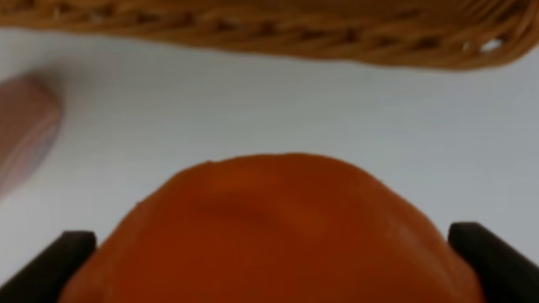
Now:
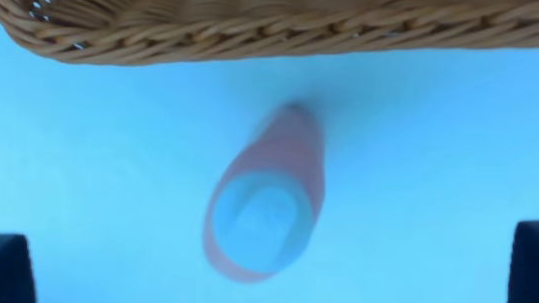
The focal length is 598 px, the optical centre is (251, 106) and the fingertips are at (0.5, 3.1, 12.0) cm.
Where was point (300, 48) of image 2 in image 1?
out of view
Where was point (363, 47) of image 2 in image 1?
[67, 28]
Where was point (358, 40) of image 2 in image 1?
[59, 19]
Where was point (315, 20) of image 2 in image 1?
out of view
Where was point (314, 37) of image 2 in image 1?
[9, 8]
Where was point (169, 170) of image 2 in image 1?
out of view
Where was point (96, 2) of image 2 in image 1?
out of view
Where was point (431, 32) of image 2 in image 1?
[137, 21]
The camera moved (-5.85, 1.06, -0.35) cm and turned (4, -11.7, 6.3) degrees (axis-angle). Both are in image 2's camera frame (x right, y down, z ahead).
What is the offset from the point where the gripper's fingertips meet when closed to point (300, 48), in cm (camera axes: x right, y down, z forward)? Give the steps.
Same point in image 1: out of view, so can't triangulate
Depth ~ 20.8 cm
Right of the camera = (x - centre x) * depth / focal length = (300 - 251) * 20.8 / 598 = 1.7 cm
Down from the camera = (y - centre y) * depth / focal length = (48 - 106) * 20.8 / 598 = -2.0 cm
Offset = (right, down, depth) - fingertips = (1.7, -2.0, 20.8) - (0.5, 3.1, 12.0) = (1.2, -5.1, 8.8) cm
Is that point where the fingertips would close? no
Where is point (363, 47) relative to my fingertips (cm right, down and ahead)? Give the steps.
Same point in image 1: (67, 28)
Lens distortion: small
Without the rotation = (67, 28) rotated by (-4, 11.7, -6.3) degrees = (190, 86)
Disparity in x = 190 - 363 = -173 px
Pixels from centre = 190 - 251 = -61 px
Depth = (focal length * move right - pixels from centre * move ahead) / disparity = (598 * (-5.85) - (-61) * (-0.35)) / (-173) = (-3498.3 - 21.35) / (-173) = -3519.65 / (-173) = 20.3 cm
Right of the camera = (x - centre x) * depth / focal length = (363 - 251) * 20.3 / 598 = 3.8 cm
Down from the camera = (y - centre y) * depth / focal length = (47 - 106) * 20.3 / 598 = -2.0 cm
Offset = (right, down, depth) - fingertips = (3.8, -2.0, 20.3) - (0.5, 3.1, 12.0) = (3.3, -5.1, 8.3) cm
Is that point where the fingertips would close? no
